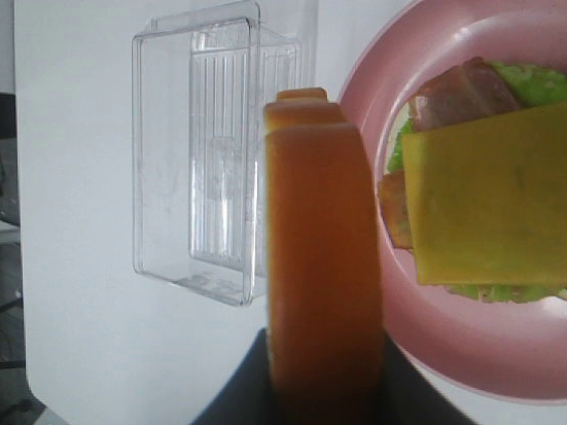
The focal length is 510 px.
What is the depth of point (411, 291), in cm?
30.6
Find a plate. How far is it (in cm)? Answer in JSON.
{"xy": [547, 350], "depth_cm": 26.0}
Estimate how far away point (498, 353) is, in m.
0.27
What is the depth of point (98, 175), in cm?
54.5
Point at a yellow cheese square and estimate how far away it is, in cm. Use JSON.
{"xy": [499, 208], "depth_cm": 23.8}
